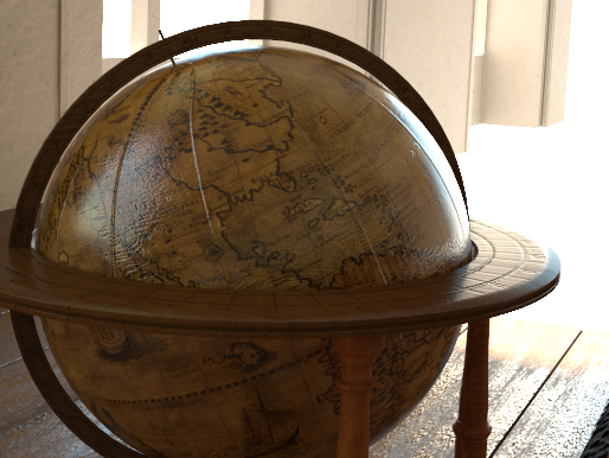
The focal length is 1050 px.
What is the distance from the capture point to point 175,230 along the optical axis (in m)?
1.84

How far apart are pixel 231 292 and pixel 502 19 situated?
51.6 ft

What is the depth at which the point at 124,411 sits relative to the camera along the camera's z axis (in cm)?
199

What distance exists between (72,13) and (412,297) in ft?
14.7

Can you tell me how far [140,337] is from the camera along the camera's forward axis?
1878mm

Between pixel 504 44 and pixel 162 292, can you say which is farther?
pixel 504 44

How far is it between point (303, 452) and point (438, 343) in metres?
0.33

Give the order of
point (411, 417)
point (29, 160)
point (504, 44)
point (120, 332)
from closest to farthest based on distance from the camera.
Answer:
1. point (120, 332)
2. point (411, 417)
3. point (29, 160)
4. point (504, 44)

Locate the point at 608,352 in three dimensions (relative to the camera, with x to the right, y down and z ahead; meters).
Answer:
(1.42, 0.58, 4.84)

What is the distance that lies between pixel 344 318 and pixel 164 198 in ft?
1.35

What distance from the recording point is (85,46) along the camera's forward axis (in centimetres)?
599

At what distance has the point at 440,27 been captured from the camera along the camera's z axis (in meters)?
11.5

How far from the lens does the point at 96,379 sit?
1983mm

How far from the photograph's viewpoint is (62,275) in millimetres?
1869

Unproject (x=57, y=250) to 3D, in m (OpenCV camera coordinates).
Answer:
(-0.45, 0.04, 1.99)

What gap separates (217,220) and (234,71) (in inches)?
13.1

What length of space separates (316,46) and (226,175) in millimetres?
492

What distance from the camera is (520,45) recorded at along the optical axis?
658 inches

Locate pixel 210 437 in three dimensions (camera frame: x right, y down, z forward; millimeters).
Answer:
(-168, 375, 1948)

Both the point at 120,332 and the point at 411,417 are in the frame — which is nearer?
the point at 120,332

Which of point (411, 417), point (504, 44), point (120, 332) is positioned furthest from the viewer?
point (504, 44)

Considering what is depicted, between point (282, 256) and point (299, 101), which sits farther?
point (299, 101)

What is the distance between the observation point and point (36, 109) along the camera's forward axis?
5.54m
